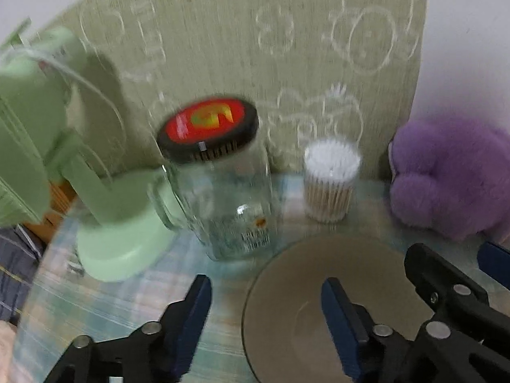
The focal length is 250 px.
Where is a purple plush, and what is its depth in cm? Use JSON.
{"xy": [462, 181], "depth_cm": 18.6}
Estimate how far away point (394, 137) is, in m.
0.220
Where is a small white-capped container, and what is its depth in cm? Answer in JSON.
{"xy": [333, 160], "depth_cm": 21.4}
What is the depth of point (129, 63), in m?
0.212
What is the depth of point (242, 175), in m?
0.165
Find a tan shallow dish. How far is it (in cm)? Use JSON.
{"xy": [292, 374], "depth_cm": 12.5}
